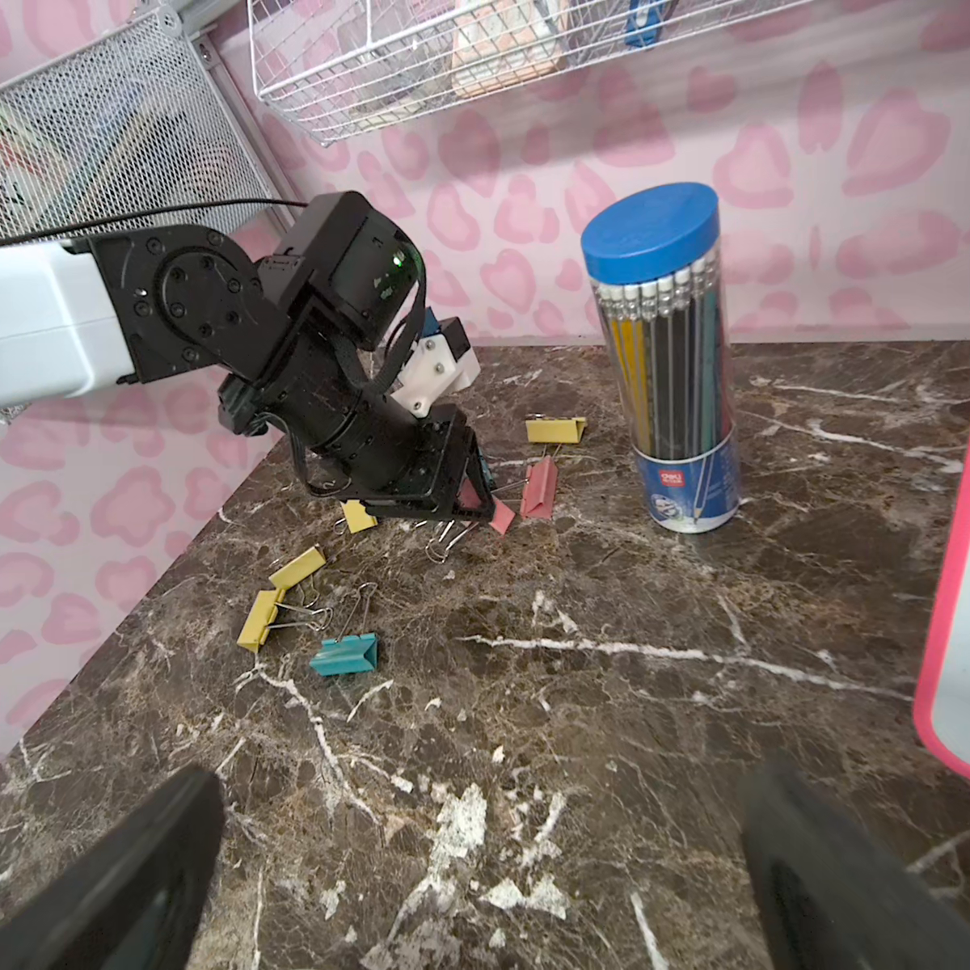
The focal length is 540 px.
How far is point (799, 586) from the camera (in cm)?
33.6
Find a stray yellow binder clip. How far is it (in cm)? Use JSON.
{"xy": [264, 608], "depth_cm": 48.9}
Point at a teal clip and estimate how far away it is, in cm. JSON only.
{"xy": [345, 655], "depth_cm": 42.1}
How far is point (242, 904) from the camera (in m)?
0.35
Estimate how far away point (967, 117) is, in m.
0.36
